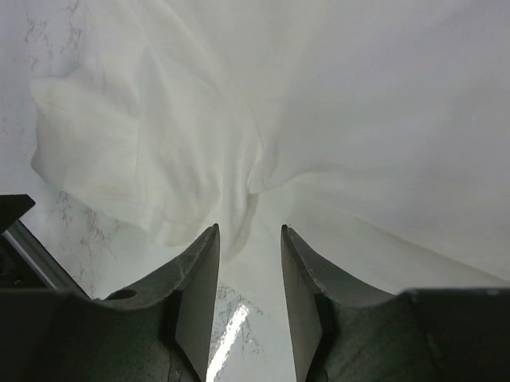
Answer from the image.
Compared with the fingertips, the white cloth at [360, 113] sits off to the side by 60mm to the right.
